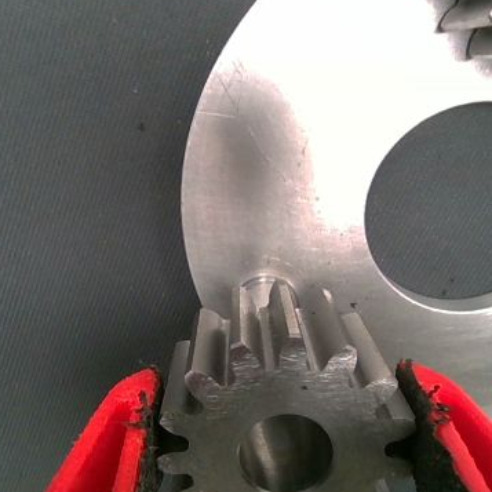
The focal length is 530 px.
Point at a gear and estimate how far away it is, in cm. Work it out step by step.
Location: (285, 403)
Endpoints: (161, 412), (413, 426)
Size in the image = √((413 − 161)² + (426 − 412)²) = 252 px
Physical size ≈ 3.9 cm
Depth = focal length × physical size / size in the image = 530 × 3.9 / 252 = 8.2 cm
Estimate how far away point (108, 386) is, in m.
0.154
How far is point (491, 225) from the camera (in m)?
0.132
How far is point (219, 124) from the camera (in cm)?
12.1
